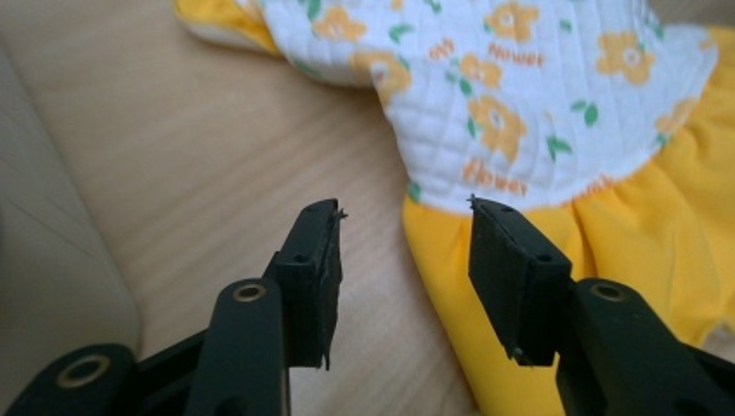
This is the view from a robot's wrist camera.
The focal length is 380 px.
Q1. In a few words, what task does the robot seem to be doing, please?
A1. Reaching to grasp a piece of fabric

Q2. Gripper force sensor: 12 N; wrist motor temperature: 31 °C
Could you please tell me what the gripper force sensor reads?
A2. The gripper force sensor reads 12 N.

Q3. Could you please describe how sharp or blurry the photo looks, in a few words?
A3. Somewhat soft and blurry

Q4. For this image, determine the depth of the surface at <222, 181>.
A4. 16.9 centimetres

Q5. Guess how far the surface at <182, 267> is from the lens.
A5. 15.0 centimetres

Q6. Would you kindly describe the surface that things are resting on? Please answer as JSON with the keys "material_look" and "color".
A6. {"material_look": "wood grain", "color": "light brown"}

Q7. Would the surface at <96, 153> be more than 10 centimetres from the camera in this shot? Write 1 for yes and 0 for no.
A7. 1

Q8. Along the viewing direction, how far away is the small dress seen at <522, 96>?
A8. 18.2 centimetres

